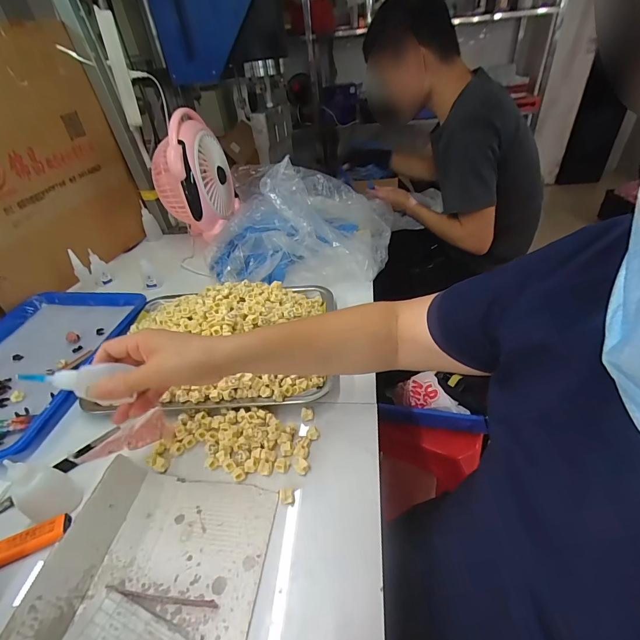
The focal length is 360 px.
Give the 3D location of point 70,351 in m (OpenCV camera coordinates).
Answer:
(-0.417, 0.052, 0.595)

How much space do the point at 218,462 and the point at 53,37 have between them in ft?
2.92

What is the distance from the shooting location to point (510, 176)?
816mm

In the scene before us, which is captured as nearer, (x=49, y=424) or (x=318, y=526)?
(x=318, y=526)

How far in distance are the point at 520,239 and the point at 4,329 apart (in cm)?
114.2

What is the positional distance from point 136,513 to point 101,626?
93 mm

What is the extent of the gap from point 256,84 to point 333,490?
1135 mm

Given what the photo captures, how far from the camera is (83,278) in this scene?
0.76 m

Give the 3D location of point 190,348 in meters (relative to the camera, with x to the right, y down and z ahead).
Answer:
(-0.119, 0.027, 0.328)

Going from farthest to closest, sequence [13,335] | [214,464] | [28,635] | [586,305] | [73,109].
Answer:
1. [73,109]
2. [13,335]
3. [214,464]
4. [28,635]
5. [586,305]

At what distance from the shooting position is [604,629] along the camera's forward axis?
178 mm

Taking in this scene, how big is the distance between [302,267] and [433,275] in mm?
486

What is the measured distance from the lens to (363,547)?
1.091 feet

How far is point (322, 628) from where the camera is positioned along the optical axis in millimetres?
288

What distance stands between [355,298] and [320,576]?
1.452ft

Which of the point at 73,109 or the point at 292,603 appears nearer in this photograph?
the point at 292,603

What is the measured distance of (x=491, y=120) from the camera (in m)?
0.83

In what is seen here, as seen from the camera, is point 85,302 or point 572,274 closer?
point 572,274

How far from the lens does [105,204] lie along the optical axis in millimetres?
834

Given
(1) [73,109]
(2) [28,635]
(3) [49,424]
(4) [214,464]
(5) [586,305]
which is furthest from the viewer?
(1) [73,109]

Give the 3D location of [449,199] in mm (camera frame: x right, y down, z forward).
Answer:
(357, -334, 984)

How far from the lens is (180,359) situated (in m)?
0.32

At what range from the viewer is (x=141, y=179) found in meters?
0.90
